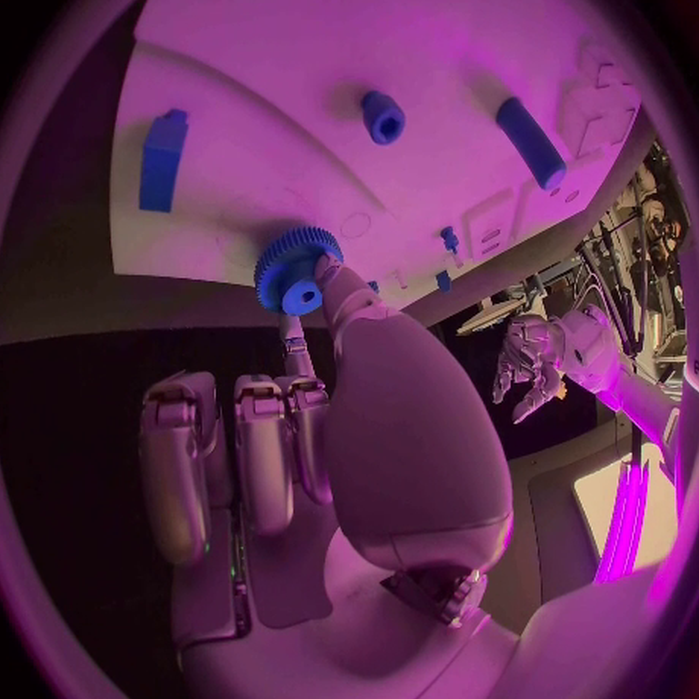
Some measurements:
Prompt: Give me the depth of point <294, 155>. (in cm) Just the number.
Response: 7.7

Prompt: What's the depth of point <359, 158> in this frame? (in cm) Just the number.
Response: 8.0

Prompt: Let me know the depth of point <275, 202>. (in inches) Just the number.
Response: 3.8

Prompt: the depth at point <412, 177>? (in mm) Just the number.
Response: 103

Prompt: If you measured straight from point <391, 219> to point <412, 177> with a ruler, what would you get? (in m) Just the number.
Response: 0.042

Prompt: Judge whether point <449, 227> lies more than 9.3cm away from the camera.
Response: yes

